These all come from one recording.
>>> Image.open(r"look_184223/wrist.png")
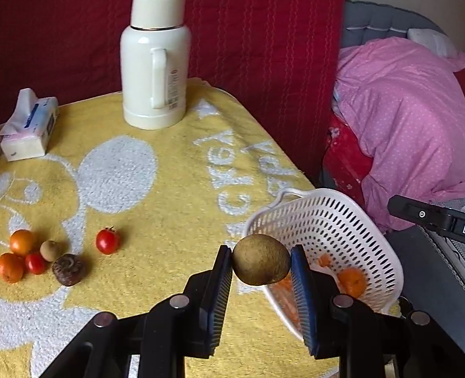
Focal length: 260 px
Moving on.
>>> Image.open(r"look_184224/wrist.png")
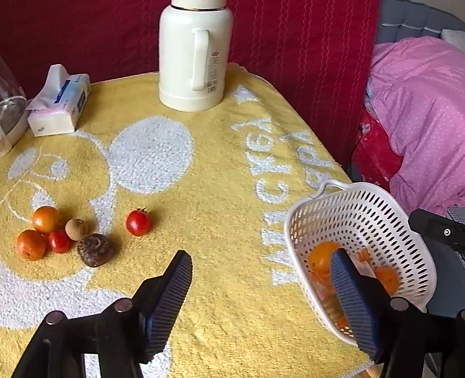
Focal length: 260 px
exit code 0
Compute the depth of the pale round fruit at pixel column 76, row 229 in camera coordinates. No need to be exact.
Roughly 26 centimeters.
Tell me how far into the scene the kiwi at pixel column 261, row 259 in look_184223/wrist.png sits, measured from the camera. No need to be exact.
12 centimeters or so.
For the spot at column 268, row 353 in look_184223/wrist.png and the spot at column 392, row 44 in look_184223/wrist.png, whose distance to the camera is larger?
The spot at column 392, row 44 in look_184223/wrist.png, it's more distant.
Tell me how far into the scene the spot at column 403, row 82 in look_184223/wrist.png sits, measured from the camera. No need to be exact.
Estimated at 93 centimeters.
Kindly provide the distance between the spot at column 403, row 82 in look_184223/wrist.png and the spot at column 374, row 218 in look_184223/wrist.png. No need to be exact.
Around 67 centimeters.
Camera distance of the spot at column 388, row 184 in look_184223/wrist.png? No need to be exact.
The camera is 97 centimeters from the spot at column 388, row 184 in look_184223/wrist.png.
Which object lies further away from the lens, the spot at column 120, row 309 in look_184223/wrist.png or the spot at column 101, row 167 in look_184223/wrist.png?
The farther one is the spot at column 101, row 167 in look_184223/wrist.png.
